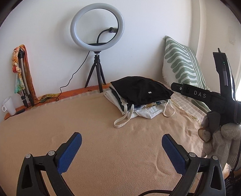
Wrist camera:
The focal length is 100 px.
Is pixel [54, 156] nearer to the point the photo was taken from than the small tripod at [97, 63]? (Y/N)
Y

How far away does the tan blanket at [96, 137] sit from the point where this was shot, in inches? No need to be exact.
10in from the camera.

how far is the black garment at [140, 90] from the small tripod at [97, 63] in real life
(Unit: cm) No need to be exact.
25cm

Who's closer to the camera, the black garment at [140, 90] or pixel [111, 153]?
The closer one is pixel [111, 153].

